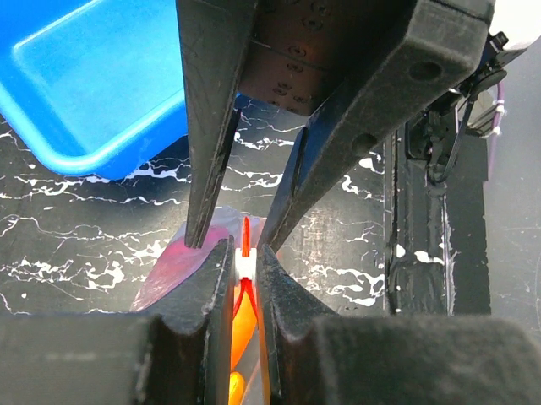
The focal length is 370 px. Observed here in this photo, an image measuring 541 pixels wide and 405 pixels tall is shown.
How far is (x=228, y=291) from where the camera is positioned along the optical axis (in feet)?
0.347

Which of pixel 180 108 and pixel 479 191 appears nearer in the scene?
pixel 180 108

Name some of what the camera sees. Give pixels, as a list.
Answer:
- zipper (245, 232)
- white slider (244, 266)

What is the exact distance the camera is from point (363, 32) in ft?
0.365

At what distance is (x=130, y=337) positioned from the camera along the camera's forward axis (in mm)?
34

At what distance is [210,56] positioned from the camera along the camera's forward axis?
0.107 meters

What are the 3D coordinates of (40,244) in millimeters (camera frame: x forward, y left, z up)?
(404, 266, -48)

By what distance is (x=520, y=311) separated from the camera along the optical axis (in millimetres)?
460

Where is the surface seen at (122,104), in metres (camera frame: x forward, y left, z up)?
(0.464, 0.193, 0.128)

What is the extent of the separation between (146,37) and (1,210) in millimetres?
293

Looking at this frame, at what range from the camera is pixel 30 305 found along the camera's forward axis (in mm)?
385

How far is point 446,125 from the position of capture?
513 mm

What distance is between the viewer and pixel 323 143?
129mm

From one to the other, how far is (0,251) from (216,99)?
1.348ft

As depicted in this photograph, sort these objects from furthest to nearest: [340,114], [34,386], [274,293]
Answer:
[340,114] > [274,293] > [34,386]

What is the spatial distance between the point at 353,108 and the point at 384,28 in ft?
0.077

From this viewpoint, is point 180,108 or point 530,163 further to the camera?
point 530,163

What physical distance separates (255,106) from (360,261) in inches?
9.55
